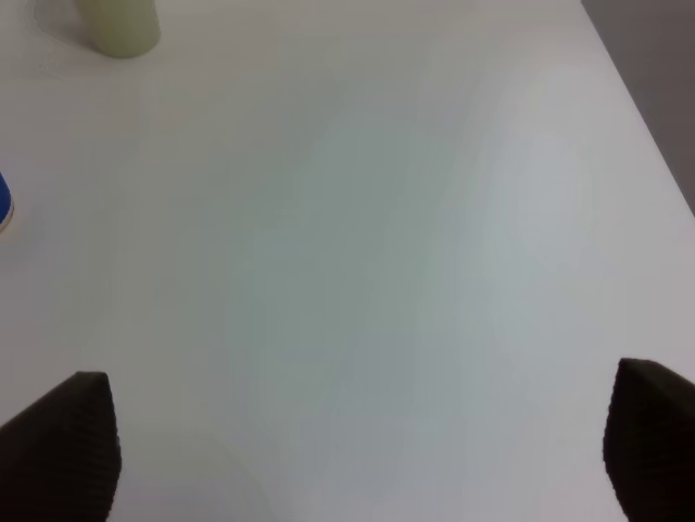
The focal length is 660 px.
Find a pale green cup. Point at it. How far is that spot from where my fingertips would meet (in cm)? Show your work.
Where the fingertips would meet: pixel (363, 426), depth: about 12.0 cm
Pale green cup: pixel (124, 26), depth: about 49.4 cm
Ahead = object depth - fingertip depth = 49.4 - 12.0 = 37.4 cm
Right of the fingertips: about -16.9 cm
Down from the fingertips: about -20.4 cm
Distance = sqrt(ahead^2 + right^2 + down^2) = sqrt(37.4^2 + (-16.9)^2 + (-20.4)^2) = 45.8 cm
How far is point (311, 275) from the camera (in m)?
0.39
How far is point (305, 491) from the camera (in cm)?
31.6
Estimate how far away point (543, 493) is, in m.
0.32
